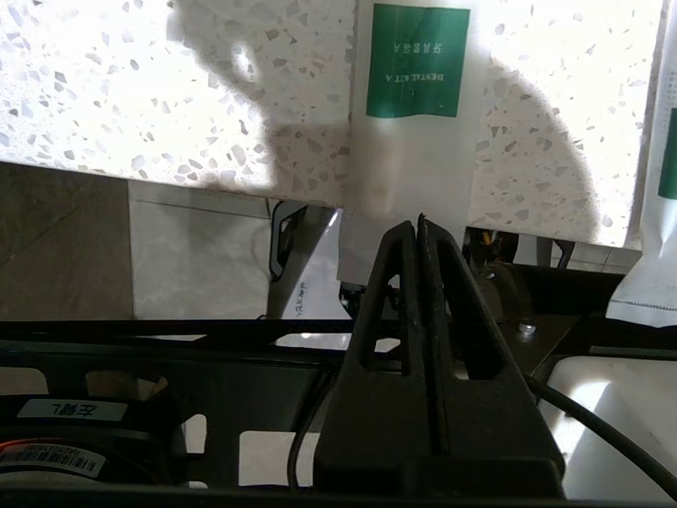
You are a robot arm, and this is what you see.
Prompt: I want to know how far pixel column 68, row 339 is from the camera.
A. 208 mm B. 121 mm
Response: A. 208 mm

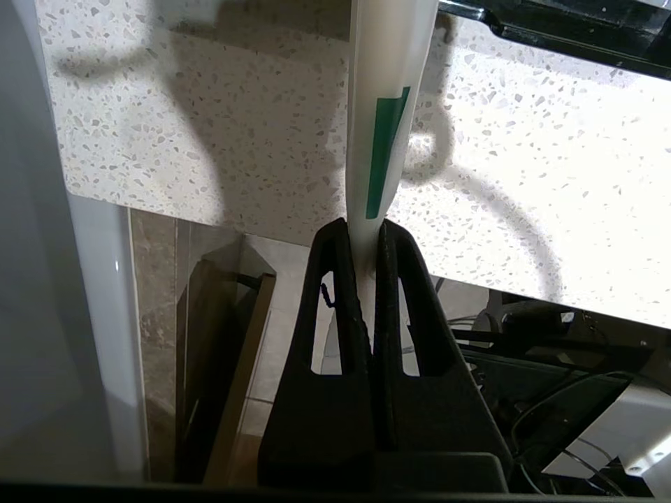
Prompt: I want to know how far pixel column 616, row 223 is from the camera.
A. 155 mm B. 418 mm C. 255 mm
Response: C. 255 mm

